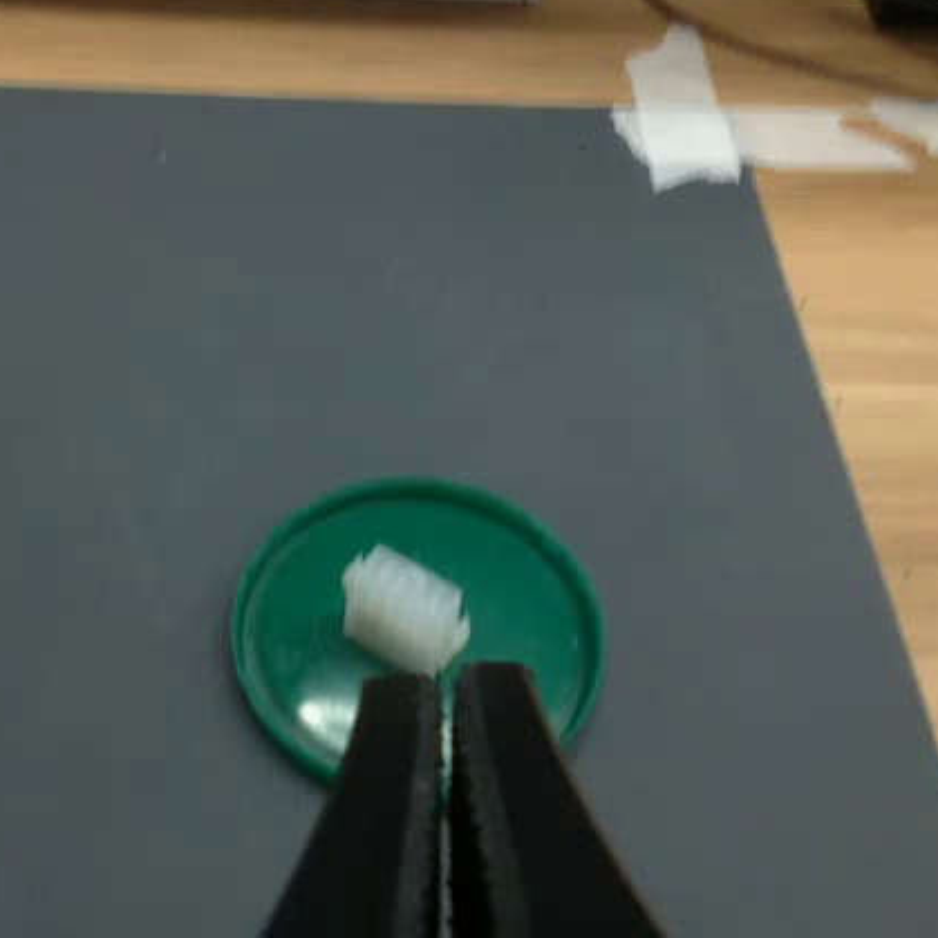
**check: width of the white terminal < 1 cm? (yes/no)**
No

